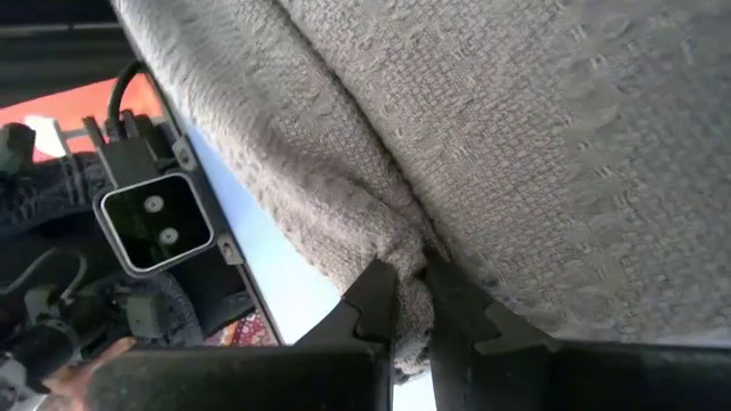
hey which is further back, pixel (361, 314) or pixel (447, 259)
Between pixel (361, 314) and pixel (447, 259), the more distant from the lens is pixel (447, 259).
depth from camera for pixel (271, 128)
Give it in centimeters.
Pixel (271, 128) is at a depth of 12.6 cm.
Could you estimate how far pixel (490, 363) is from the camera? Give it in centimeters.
The depth of pixel (490, 363) is 5.7 cm.
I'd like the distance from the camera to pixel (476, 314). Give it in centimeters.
From where the picture was taken, pixel (476, 314) is about 6.9 cm away.
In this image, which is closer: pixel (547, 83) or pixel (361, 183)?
Of pixel (547, 83) and pixel (361, 183), the camera is closer to pixel (547, 83).
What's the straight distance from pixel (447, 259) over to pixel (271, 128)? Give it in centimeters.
The actual distance between pixel (447, 259) and pixel (271, 128) is close to 7.3 cm.
